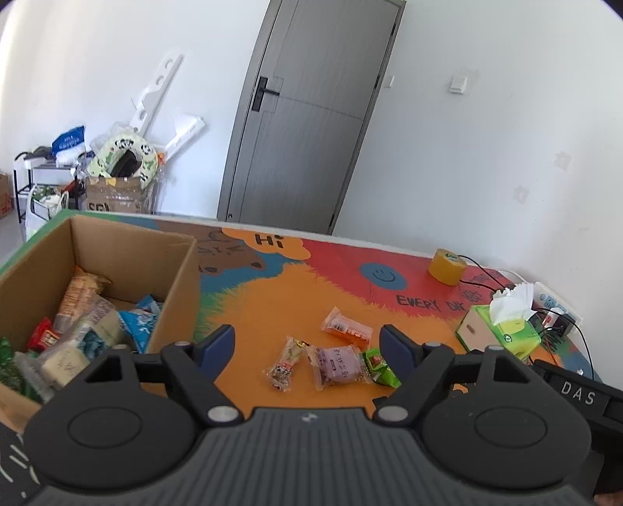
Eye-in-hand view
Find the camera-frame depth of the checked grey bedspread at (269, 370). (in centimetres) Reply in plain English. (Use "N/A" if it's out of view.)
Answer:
N/A
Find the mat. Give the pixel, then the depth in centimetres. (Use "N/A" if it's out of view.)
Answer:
(273, 295), 39.2 cm
